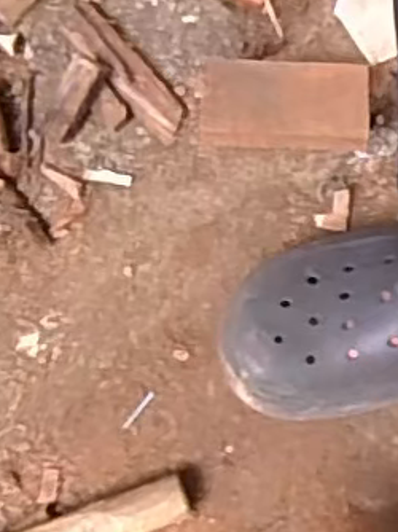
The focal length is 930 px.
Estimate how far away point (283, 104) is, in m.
0.65
